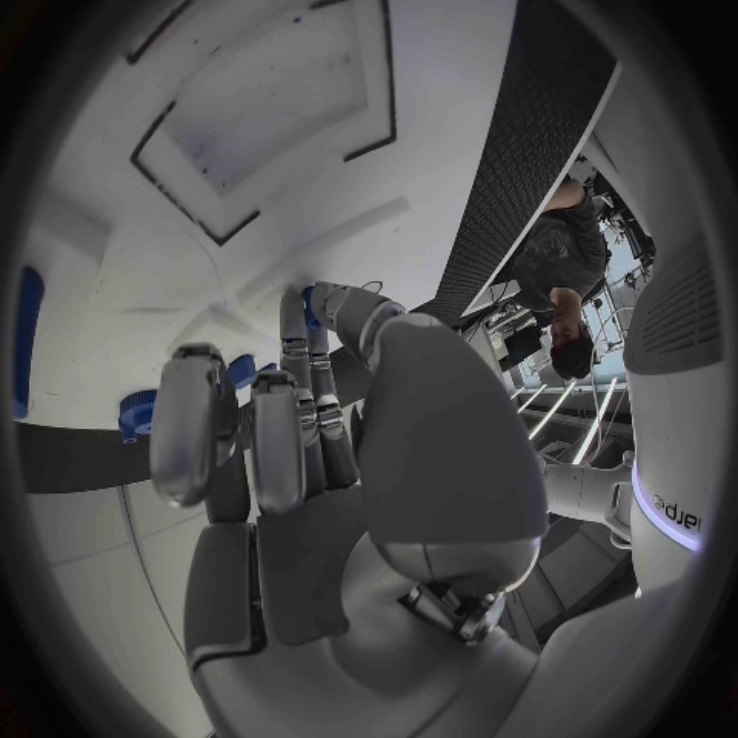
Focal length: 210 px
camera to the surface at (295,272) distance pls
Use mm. 111 mm
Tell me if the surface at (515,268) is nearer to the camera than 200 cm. yes
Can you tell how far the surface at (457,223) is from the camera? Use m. 0.141 m
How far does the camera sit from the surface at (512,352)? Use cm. 216.5 cm
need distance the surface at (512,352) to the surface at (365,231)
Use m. 2.754 m
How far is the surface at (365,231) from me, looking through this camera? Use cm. 10.8 cm
